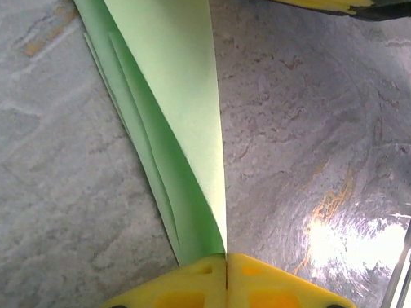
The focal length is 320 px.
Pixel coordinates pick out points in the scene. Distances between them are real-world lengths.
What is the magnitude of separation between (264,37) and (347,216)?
9.8 centimetres

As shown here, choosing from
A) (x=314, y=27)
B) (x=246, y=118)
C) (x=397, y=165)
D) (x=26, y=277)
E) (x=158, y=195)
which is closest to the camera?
(x=26, y=277)

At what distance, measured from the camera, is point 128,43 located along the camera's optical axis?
8.2 centimetres

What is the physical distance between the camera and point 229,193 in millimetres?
105

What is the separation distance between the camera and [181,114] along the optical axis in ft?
0.301

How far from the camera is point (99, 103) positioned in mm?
78

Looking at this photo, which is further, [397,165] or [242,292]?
[397,165]

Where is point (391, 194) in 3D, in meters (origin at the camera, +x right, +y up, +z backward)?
(0.118, -0.025, -0.196)

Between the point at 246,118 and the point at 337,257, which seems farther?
the point at 337,257

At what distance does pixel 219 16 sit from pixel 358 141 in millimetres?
107

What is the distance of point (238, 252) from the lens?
0.106 meters

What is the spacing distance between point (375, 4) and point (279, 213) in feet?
0.252

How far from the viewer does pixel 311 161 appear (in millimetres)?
137

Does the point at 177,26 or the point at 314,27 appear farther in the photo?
the point at 314,27

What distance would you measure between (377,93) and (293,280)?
15.6 centimetres

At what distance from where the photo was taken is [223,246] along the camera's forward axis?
97 millimetres

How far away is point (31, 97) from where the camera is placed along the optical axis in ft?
0.226

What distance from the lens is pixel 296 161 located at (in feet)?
0.426

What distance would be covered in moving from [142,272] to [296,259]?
0.070 meters

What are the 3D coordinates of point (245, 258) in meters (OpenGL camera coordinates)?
(0.011, -0.028, -0.086)

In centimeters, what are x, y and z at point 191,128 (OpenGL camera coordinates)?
(-0.4, 0.7, -9.4)

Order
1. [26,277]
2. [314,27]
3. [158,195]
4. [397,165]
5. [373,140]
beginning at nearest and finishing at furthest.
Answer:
[26,277], [158,195], [314,27], [373,140], [397,165]
